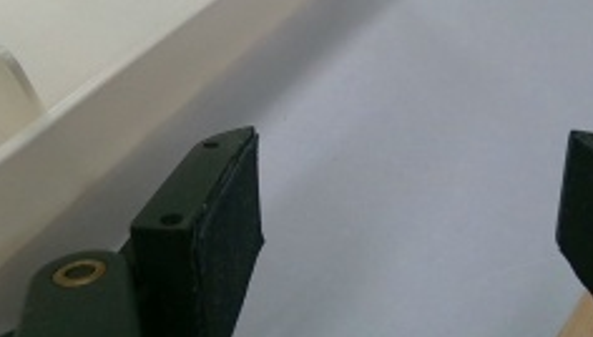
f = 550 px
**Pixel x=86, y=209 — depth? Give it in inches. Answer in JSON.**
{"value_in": 6.5}

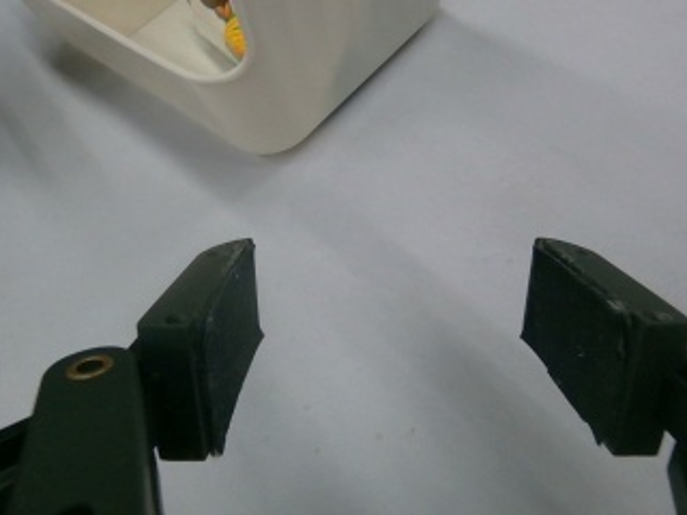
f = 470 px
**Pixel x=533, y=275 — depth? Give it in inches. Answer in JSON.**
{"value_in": 3.7}

